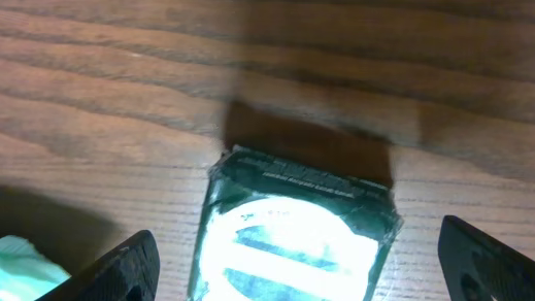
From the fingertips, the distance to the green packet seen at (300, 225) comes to 0.5 inches.
